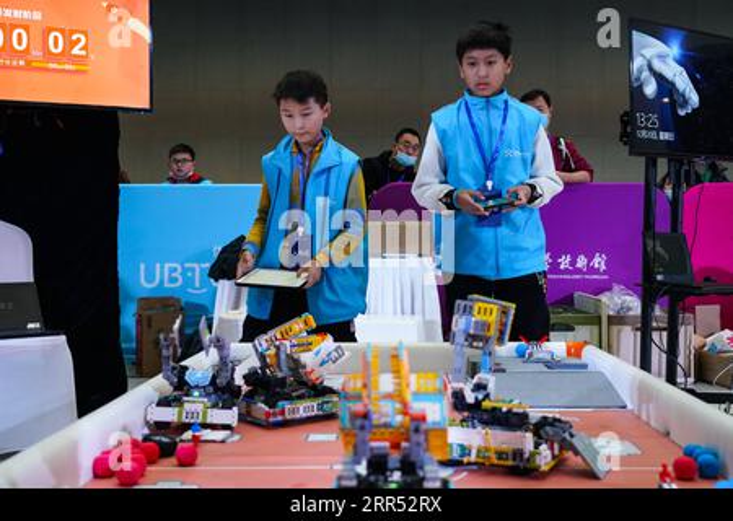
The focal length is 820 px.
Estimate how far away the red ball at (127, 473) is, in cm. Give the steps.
Opposite edges: (115, 473), (143, 473)
Actual size ≈ 3.7 cm
Size in the image = 143 - 115 = 28 px
Distance = focal length * actual size / size in the image = 820 * 3.7 / 28 = 108.4 cm
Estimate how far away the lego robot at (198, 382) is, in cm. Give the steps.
Opposite edges: (203, 317), (203, 426)
Actual size ≈ 19.2 cm
Size in the image = 426 - 317 = 109 px
Distance = focal length * actual size / size in the image = 820 * 19.2 / 109 = 144.4 cm
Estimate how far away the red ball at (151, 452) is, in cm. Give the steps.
Opposite edges: (150, 441), (150, 464)
Actual size ≈ 3.4 cm
Size in the image = 464 - 441 = 23 px
Distance = focal length * actual size / size in the image = 820 * 3.4 / 23 = 121.2 cm
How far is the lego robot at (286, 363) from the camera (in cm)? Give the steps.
Opposite edges: (303, 314), (302, 421)
Actual size ≈ 19.6 cm
Size in the image = sqrt((303 - 302)^2 + (421 - 314)^2) = 107 px
Distance = focal length * actual size / size in the image = 820 * 19.6 / 107 = 150.2 cm
